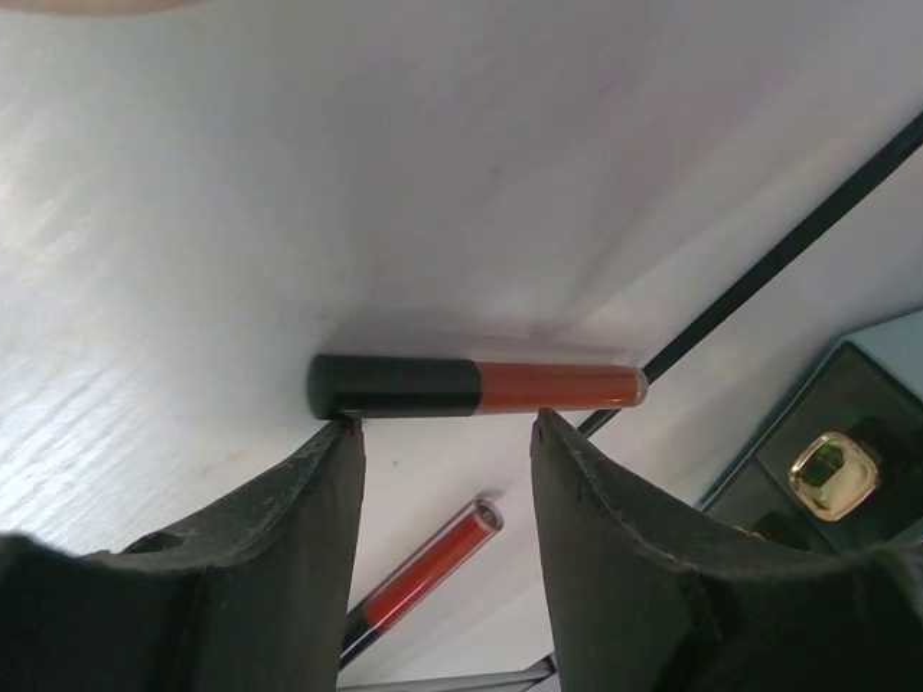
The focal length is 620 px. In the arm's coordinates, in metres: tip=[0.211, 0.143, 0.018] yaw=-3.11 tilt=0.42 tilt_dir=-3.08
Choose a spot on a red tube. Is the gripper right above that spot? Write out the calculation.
Red tube: pixel (479, 384)
Going straight down, the gripper lands at: (447, 416)
Offset right in the image ≈ 0.009 m
Offset up in the image ≈ 0.005 m
Image right, in the arm's axes = (cos(yaw), sin(yaw)) = (cos(-3.11), sin(-3.11)) = (-1.000, -0.032)
Image up, in the arm's axes = (-sin(yaw), cos(yaw)) = (0.032, -1.000)
Move = offset right * image right + offset up * image up = 0.009 * (-1.000, -0.032) + 0.005 * (0.032, -1.000) = (-0.009, -0.005) m
Goal = tip + move = (0.211, 0.143) + (-0.009, -0.005) = (0.202, 0.138) m
Distance to move = sqrt((-0.009)^2 + (-0.005)^2) = 0.010 m
Lined up (within 0.02 m)? 0.010 < 0.02, so yes
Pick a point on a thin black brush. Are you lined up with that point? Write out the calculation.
Thin black brush: pixel (834, 209)
Going straight down, the gripper lands at: (447, 416)
Offset right in the image ≈ 0.122 m
Offset up in the image ≈ 0.018 m
Image right, in the arm's axes = (cos(yaw), sin(yaw)) = (cos(-3.11), sin(-3.11)) = (-1.000, -0.032)
Image up, in the arm's axes = (-sin(yaw), cos(yaw)) = (0.032, -1.000)
Move = offset right * image right + offset up * image up = 0.122 * (-1.000, -0.032) + 0.018 * (0.032, -1.000) = (-0.121, -0.022) m
Goal = tip + move = (0.211, 0.143) + (-0.121, -0.022) = (0.090, 0.121) m
Distance to move = sqrt((-0.121)^2 + (-0.022)^2) = 0.123 m
Lined up (within 0.02 m)? 0.123 >= 0.02, so no
